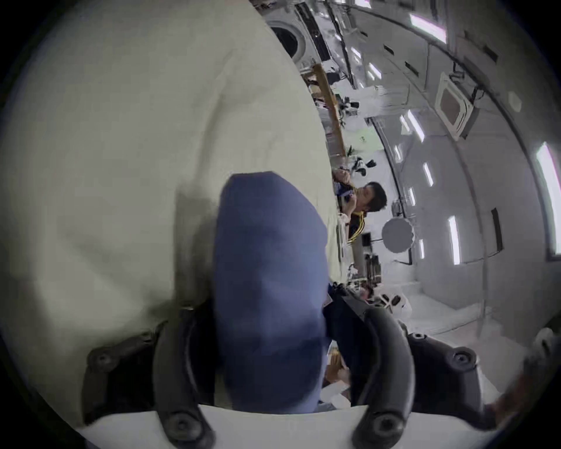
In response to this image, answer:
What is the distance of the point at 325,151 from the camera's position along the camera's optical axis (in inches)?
32.44

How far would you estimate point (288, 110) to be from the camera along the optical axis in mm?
287

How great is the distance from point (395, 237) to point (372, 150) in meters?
2.840

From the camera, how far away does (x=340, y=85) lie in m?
5.027

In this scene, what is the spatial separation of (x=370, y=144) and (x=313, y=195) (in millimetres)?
5486

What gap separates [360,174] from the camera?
13.473 ft

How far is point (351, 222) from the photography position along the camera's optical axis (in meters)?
1.155

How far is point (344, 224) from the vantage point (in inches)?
29.79

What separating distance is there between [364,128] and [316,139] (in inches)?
224.36

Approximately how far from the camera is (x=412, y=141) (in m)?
6.204

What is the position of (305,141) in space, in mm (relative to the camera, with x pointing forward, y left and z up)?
(370, -59, 203)

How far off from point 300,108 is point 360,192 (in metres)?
0.819

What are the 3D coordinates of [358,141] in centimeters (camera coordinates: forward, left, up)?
(455.9, -251.9, 268.0)

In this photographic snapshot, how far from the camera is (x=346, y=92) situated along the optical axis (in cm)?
493.0

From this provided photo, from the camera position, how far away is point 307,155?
0.370m

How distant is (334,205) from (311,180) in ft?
1.314

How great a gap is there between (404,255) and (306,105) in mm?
9211

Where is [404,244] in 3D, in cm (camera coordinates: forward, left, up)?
(300.4, -272.1, -42.4)
